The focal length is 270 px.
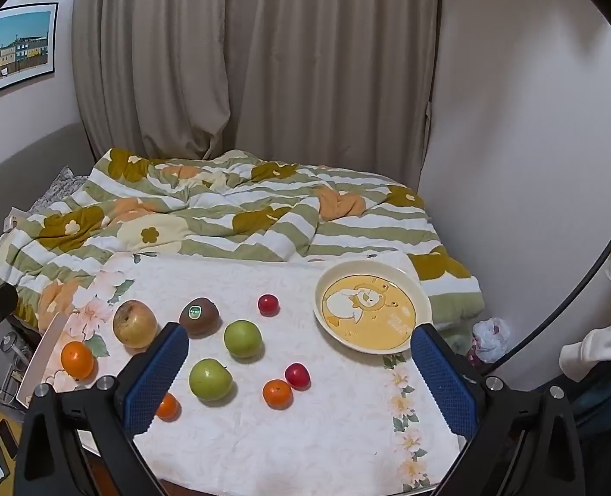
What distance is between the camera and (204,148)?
1384 mm

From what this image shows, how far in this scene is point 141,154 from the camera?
1.335 meters

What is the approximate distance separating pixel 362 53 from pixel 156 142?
1243 mm

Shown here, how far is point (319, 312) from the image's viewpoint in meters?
0.389

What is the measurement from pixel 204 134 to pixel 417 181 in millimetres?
1239

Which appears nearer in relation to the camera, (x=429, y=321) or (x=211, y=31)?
(x=429, y=321)

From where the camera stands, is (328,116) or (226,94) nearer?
(226,94)

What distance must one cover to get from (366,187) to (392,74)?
27.46 inches

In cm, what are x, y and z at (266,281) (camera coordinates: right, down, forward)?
(-7.1, 6.0, 46.9)

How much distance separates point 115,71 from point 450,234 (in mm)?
2046

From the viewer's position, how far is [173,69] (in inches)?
41.47

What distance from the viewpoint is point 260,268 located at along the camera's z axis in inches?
19.50

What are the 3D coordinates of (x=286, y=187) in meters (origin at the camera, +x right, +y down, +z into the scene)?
(-0.084, -0.274, 1.169)

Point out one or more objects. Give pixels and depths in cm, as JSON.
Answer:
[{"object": "striped flowered quilt", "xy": [219, 215], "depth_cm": 91.6}, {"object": "sticker", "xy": [195, 312], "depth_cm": 35.1}, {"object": "white floral tablecloth", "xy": [297, 444], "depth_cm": 25.2}, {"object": "yellow-brown apple", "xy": [135, 323], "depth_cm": 30.0}]

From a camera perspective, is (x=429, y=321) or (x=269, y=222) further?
(x=269, y=222)

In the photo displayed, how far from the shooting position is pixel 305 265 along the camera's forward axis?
20.45 inches

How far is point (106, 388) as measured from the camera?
0.057m

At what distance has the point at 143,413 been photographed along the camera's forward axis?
0.061 m
